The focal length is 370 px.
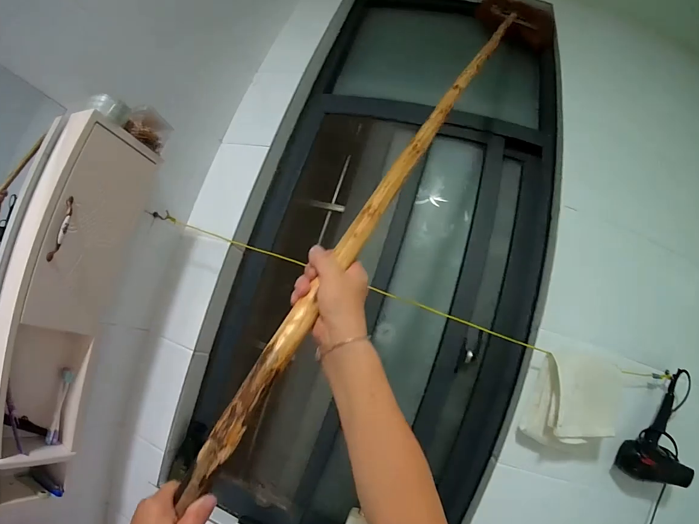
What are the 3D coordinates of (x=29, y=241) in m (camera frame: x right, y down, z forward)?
(-0.546, -0.060, 0.463)

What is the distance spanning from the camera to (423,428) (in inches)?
31.81

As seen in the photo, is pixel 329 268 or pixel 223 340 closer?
pixel 329 268

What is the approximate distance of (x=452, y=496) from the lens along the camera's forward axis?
0.746 meters

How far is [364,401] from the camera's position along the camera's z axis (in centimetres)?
34.7

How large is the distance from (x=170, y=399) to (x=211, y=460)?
2.065 ft

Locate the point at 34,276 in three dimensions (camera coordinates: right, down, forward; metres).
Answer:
(-0.548, 0.003, 0.476)

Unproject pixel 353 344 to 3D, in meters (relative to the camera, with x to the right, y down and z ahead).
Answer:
(0.005, 0.083, 0.368)

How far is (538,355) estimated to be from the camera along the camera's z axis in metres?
0.677

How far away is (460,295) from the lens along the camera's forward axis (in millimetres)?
875

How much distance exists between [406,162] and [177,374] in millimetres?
735

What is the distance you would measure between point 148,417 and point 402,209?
871 mm

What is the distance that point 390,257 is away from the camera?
3.022 feet

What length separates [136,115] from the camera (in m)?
0.629

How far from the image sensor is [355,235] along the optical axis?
17.48 inches

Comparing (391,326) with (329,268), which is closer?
(329,268)

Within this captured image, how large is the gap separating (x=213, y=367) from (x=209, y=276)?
0.866ft

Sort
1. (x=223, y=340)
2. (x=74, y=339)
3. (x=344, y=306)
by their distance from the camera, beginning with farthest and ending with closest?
(x=223, y=340) → (x=74, y=339) → (x=344, y=306)

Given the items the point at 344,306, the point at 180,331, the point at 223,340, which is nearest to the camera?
the point at 344,306

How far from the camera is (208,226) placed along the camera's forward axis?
943 mm

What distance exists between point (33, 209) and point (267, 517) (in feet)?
2.919

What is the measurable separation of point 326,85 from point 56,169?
0.863 m
